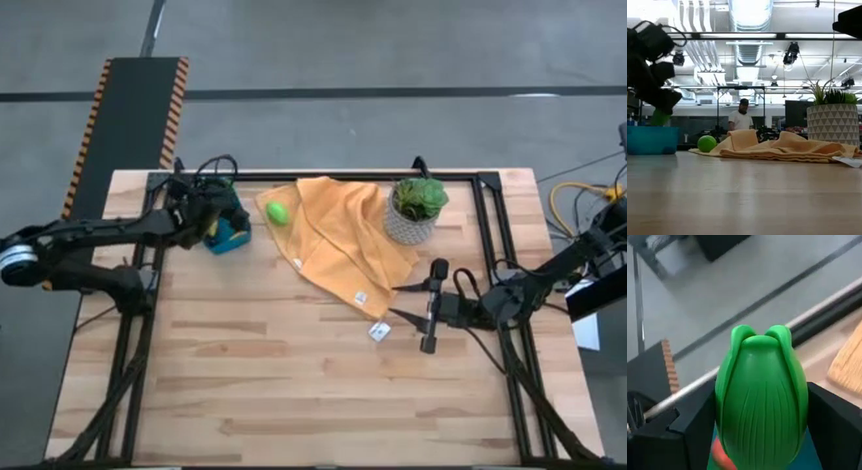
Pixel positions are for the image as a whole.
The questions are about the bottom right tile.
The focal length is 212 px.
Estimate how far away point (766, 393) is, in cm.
8.2
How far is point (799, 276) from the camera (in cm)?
179.1
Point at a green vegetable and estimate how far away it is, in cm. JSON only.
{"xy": [759, 406], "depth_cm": 8.3}
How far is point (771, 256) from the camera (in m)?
2.097
